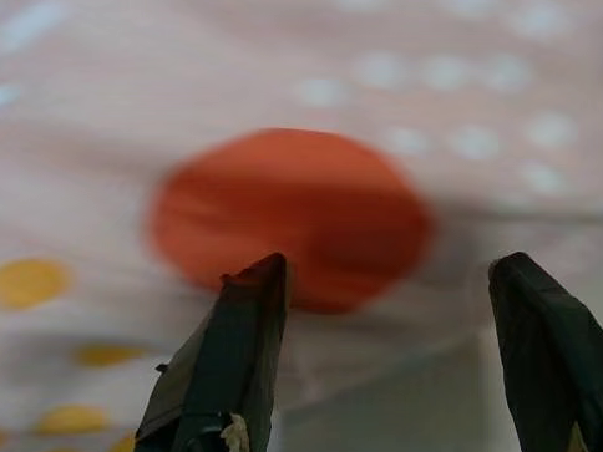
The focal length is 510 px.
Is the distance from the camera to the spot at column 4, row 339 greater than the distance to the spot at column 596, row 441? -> Yep.
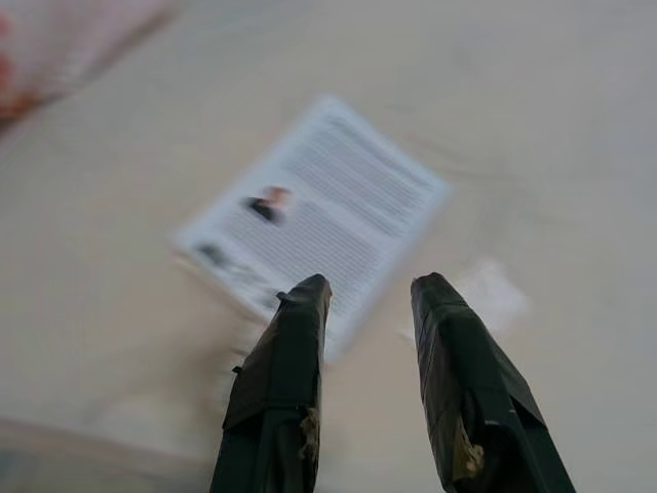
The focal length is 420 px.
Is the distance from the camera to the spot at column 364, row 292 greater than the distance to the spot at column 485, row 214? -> Nope.
